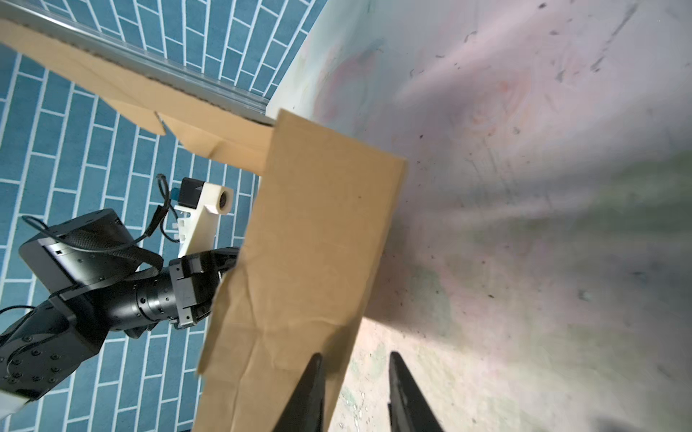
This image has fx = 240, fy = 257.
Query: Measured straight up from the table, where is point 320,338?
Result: 100 millimetres
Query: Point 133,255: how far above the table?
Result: 196 millimetres
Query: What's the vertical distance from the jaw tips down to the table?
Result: 95 millimetres
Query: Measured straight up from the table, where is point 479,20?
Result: 0 millimetres
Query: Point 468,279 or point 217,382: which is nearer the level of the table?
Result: Point 468,279
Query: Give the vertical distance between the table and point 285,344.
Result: 112 millimetres
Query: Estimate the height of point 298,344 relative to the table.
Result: 107 millimetres
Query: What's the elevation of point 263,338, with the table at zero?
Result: 120 millimetres
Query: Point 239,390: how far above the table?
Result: 126 millimetres
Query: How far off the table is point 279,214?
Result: 121 millimetres
